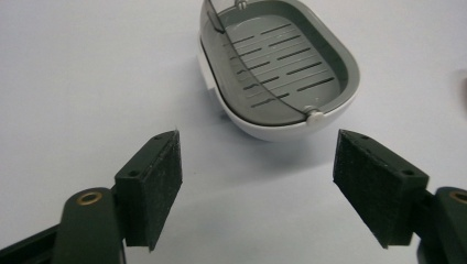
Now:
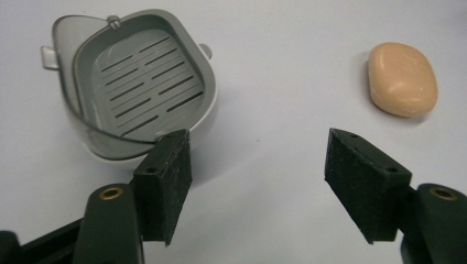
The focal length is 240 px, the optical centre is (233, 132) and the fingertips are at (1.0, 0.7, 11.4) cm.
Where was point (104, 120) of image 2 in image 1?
[233, 90]
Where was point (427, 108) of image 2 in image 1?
out of view
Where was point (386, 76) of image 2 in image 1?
out of view
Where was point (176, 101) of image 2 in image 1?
[306, 83]
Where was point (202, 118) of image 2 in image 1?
[345, 100]
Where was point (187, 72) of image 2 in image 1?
[314, 58]
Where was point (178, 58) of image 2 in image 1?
[304, 44]
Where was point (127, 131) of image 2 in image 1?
[258, 103]
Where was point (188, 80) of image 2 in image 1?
[316, 66]
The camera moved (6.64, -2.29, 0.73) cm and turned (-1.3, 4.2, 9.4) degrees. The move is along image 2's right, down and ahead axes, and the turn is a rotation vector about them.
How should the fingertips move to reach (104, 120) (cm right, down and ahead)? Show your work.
Same point in image 1: (233, 90)
Lens distortion: small
Without the rotation = (233, 90) rotated by (1.3, -4.2, -9.4) degrees = (208, 86)
Shift in x = 208 - 104 = 104 px
Pixels from centre = 208 - 233 = -25 px
Depth = (focal length × move right - pixels from centre × move ahead) / shift = (240 × 6.64 - (-25) × 0.73) / 104 = (1593.6 - (-18.25)) / 104 = 1611.85 / 104 = 15.5 cm
Right of the camera = (x - centre x) × depth / focal length = (104 - 233) × 15.5 / 240 = -8.3 cm
Down from the camera = (y - centre y) × depth / focal length = (120 - 132) × 15.5 / 240 = -0.8 cm
From the fingertips = (right, down, depth) - fingertips = (-8.3, -0.8, 15.5) - (1.0, 0.7, 11.4) = (-9.3, -1.5, 4.1) cm
Would closing now pinch that exact spot? no
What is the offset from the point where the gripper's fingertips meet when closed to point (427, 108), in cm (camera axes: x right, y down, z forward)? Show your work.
Same point in image 1: out of view, so can't triangulate
Depth by eye ≈ 19.7 cm
Right of the camera ≈ 16.1 cm
Down from the camera ≈ -2.0 cm
From the fingertips = (right, down, depth) - fingertips = (16.1, -2.0, 19.7) - (1.0, 0.7, 11.4) = (15.1, -2.7, 8.3) cm
Would closing now pinch that exact spot? no
